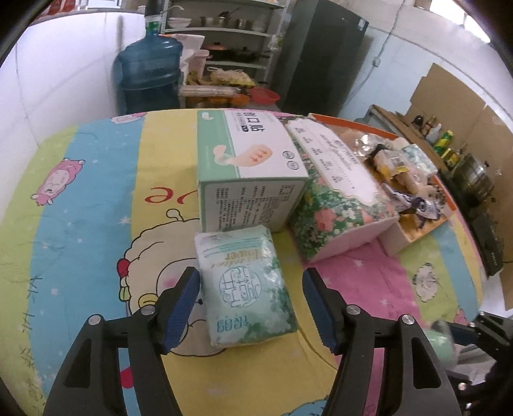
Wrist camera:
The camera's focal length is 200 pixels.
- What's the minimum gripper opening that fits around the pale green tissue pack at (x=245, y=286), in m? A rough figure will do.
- 0.05 m.
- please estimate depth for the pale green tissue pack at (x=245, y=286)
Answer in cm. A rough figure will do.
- 11 cm.
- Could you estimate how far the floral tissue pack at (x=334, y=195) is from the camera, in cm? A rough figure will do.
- 13 cm.
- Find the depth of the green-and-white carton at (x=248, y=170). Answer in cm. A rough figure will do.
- 11 cm.
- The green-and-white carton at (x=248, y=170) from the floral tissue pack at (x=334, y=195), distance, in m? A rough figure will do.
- 0.06 m.
